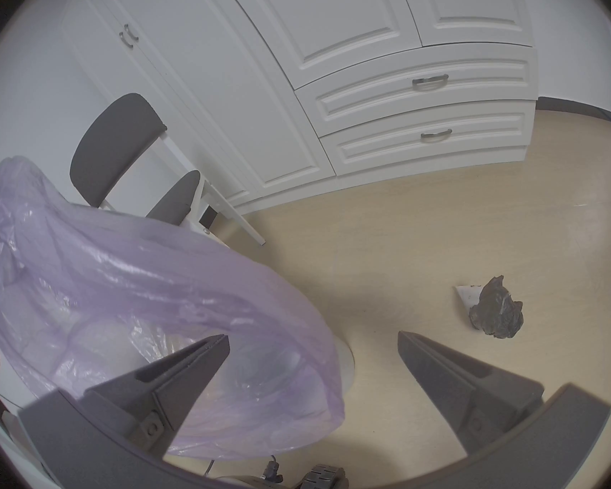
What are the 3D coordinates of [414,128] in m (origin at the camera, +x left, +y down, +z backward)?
(-0.352, -0.380, -0.489)

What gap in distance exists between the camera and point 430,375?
0.193ft

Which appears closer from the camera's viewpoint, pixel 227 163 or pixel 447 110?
pixel 447 110

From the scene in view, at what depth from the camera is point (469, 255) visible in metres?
0.39

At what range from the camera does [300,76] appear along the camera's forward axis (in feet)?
1.43

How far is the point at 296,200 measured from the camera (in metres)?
0.92

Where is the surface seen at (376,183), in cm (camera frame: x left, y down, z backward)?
(-29.4, -25.3, -72.0)

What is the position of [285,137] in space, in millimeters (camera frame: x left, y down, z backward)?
(76, -394, -630)

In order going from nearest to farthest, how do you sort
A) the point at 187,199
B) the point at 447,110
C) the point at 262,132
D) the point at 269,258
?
the point at 187,199 < the point at 447,110 < the point at 262,132 < the point at 269,258

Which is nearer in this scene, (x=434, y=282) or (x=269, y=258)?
(x=434, y=282)

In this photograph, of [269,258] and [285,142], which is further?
[269,258]

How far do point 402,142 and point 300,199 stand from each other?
0.53 metres

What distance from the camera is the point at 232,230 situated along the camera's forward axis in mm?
1069

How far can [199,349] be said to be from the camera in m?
0.07

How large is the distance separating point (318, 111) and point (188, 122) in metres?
0.54

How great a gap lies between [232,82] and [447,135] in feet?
2.42

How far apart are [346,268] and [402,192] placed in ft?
1.18

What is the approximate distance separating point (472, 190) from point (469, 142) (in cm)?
16.9

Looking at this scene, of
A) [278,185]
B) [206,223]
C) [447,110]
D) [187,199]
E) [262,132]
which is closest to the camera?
[187,199]

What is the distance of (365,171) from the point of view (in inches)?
27.35

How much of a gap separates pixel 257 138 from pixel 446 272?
77.4 cm

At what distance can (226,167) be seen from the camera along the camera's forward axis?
79.6 cm

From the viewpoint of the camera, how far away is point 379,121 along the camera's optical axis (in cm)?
50.5
